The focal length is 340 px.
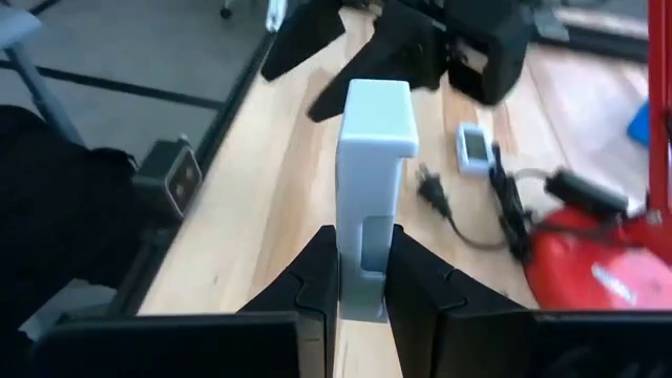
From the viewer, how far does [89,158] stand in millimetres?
589

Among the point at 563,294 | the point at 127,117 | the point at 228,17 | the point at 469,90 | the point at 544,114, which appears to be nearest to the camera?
the point at 469,90

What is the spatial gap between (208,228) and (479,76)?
230 millimetres

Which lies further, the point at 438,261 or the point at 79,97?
the point at 79,97

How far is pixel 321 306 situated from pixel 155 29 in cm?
226.9

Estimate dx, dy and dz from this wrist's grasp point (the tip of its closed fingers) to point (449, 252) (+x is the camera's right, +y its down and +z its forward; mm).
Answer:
(89, 38, 186)

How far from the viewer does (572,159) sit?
0.39 metres

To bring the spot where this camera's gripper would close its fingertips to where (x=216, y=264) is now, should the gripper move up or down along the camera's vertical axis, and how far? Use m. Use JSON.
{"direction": "down", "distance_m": 0.042}

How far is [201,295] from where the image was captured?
25.0cm

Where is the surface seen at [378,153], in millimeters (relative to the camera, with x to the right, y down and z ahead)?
(10, -7, 75)

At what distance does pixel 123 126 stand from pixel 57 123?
775mm

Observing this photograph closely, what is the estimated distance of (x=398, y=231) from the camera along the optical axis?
0.10m

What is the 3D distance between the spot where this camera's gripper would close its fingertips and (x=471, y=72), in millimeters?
135

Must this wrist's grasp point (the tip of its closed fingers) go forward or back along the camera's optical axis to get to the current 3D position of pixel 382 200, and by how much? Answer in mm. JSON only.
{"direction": "back", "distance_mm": 28}

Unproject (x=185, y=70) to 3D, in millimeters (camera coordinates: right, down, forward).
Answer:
(-741, -577, 1690)

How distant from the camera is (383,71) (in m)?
0.20

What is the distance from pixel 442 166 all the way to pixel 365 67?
7.68 inches

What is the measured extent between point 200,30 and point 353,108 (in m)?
2.18

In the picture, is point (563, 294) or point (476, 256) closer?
point (563, 294)

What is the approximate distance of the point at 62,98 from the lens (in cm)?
149.4

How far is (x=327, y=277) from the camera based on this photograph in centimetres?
7.1

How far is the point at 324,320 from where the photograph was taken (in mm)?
61

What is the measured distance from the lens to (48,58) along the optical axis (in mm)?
1640

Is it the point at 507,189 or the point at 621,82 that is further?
the point at 621,82

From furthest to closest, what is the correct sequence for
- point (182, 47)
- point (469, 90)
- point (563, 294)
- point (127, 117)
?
1. point (182, 47)
2. point (127, 117)
3. point (563, 294)
4. point (469, 90)

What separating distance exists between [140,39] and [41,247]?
1.71m

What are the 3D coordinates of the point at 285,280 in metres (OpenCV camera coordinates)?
(-0.010, 0.019, 0.070)
